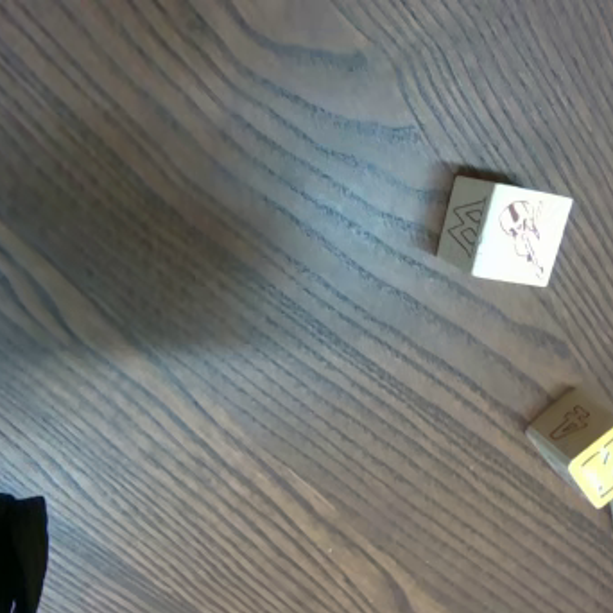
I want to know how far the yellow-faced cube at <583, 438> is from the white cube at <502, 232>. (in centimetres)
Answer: My estimate is 9.7 centimetres.
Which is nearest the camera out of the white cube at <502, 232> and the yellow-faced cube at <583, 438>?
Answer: Going with the white cube.
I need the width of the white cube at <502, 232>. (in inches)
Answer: My estimate is 1.5 inches.
